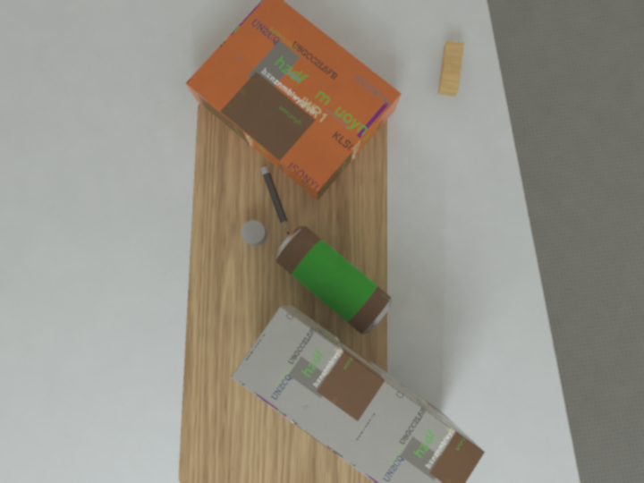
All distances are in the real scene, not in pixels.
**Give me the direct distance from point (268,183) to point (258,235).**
67 mm.

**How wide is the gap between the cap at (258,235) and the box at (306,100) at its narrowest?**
65 mm.

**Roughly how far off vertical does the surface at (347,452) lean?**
90 degrees.

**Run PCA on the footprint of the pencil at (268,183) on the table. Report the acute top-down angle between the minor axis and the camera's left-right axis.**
18 degrees.

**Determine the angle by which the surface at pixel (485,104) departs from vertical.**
90 degrees.

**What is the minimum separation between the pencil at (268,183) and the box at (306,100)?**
7 mm.

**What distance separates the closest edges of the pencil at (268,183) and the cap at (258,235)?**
19 mm.

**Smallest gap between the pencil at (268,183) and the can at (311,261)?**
7 mm.

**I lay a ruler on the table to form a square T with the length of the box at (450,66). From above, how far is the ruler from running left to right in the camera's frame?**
10 degrees.

